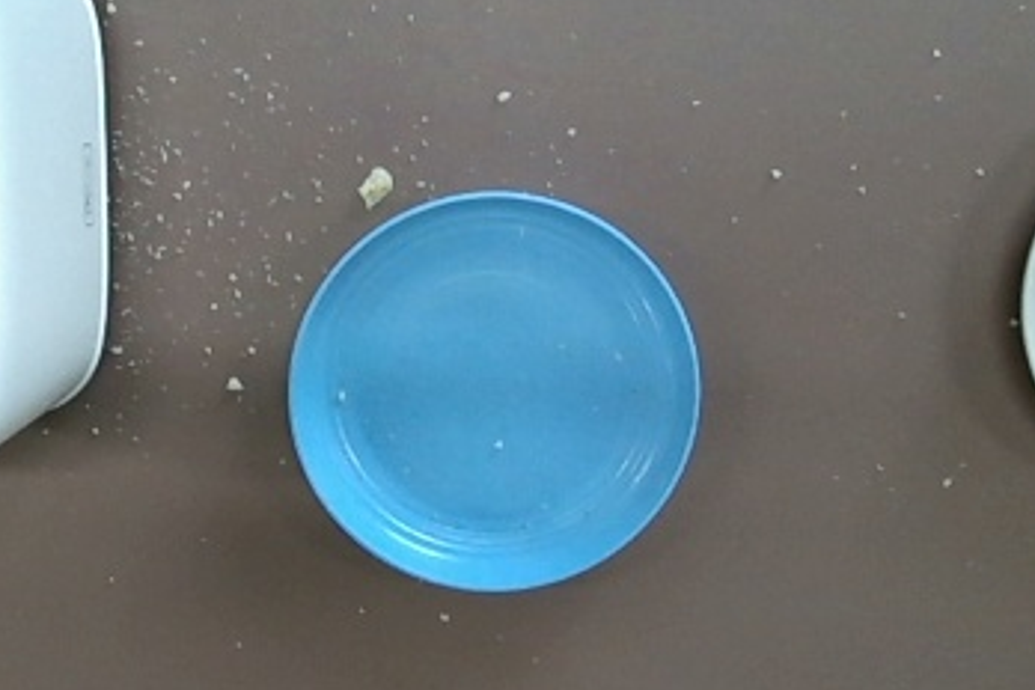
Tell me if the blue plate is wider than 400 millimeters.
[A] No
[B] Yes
[A] No
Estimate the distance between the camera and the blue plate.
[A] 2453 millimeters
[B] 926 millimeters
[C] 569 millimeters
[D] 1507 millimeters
[C] 569 millimeters
